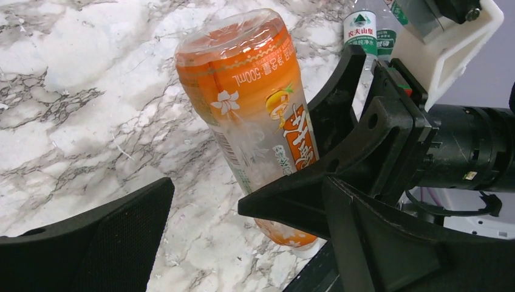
How far are the pincers' tips from the bottle @ (249, 103) in cm? Answer in a sentence. Answer: Distance is 4.5cm.
